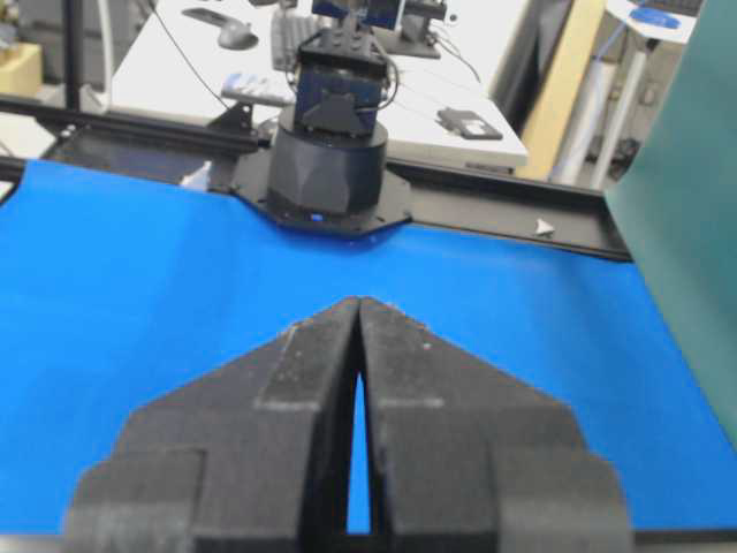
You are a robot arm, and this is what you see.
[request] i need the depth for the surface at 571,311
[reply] 0.739 m
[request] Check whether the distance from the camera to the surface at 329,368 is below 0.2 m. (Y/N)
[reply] Y
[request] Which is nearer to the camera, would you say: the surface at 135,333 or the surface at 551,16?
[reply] the surface at 135,333
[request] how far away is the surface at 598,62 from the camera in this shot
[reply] 2.275 m
